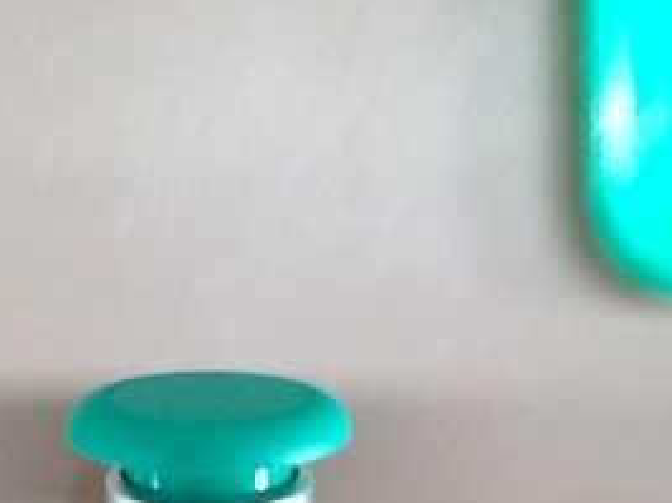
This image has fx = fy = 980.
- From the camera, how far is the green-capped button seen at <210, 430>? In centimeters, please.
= 12.3
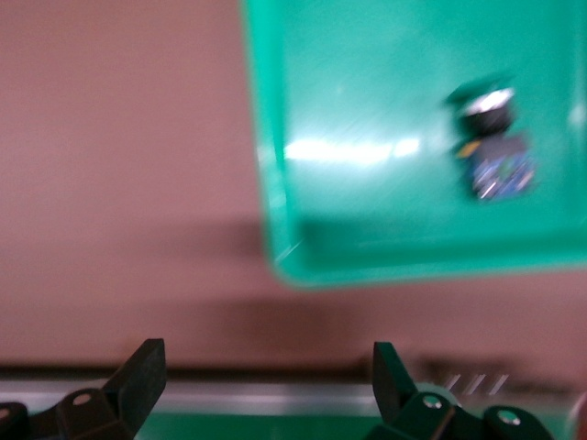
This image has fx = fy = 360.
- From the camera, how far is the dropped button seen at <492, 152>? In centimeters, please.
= 23.1
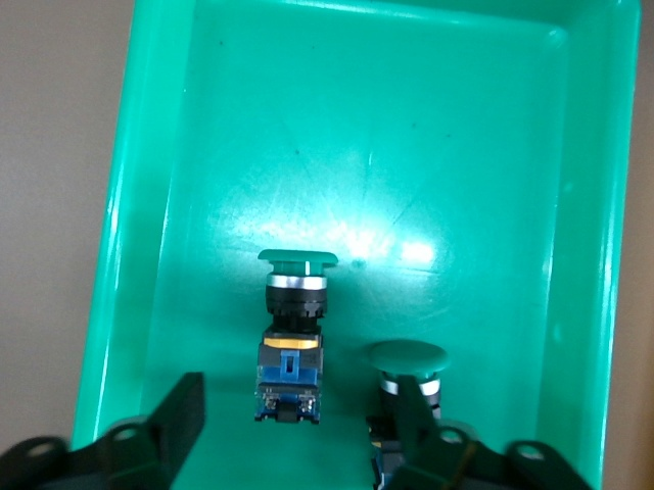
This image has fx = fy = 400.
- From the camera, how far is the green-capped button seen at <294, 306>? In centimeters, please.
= 17.4
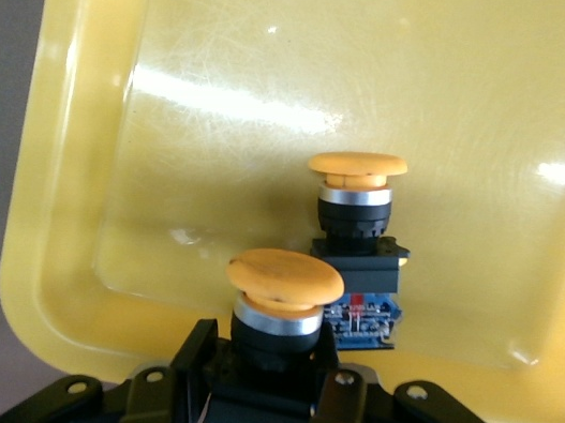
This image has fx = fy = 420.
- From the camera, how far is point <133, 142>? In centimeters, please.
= 17.5
